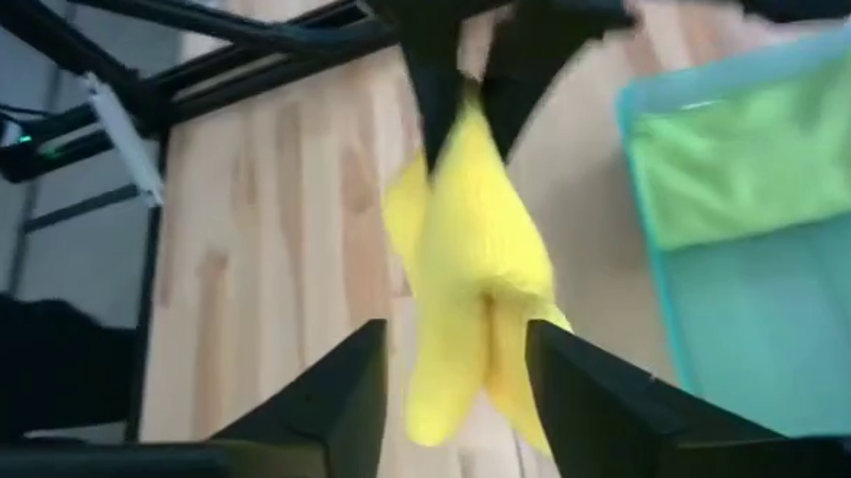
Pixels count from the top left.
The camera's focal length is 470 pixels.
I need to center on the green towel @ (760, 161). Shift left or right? right
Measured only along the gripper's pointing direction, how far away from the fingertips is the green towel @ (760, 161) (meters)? approx. 0.214 m
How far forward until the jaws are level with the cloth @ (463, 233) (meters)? approx. 0.029 m
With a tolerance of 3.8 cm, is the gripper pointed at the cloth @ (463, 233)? yes
